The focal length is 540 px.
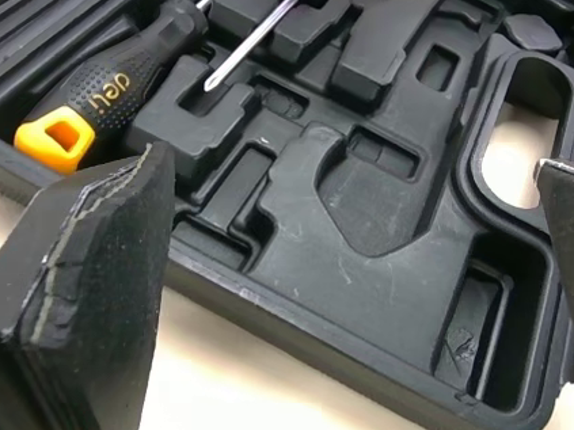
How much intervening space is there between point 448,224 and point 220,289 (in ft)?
0.260

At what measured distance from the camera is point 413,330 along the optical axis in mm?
155

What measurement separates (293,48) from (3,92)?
103 millimetres

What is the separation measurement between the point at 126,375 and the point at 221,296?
2.97 inches

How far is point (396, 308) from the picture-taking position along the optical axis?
15.8 cm

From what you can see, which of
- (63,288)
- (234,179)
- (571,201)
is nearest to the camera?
(63,288)

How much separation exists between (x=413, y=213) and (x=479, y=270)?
0.101 feet

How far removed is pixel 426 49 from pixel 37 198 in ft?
0.677

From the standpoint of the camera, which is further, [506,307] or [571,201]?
[506,307]

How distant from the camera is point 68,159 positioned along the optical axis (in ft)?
0.530

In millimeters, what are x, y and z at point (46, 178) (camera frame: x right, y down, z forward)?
(-67, -10, 154)

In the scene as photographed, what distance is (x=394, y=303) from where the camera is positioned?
6.25 inches

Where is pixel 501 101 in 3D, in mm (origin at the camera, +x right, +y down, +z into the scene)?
(83, -45, 203)

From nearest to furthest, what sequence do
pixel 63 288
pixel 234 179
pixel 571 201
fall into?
pixel 63 288 < pixel 571 201 < pixel 234 179

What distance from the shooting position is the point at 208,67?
196 mm

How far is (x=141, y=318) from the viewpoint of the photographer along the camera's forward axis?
80mm

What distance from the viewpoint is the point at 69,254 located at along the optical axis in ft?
0.206

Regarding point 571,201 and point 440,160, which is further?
point 440,160

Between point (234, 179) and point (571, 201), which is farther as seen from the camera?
point (234, 179)

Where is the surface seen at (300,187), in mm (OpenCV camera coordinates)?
(4, -9, 176)

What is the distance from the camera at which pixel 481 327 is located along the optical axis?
0.178 meters

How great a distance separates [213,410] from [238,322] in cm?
2.5

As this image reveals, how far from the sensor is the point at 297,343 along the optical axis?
150 mm
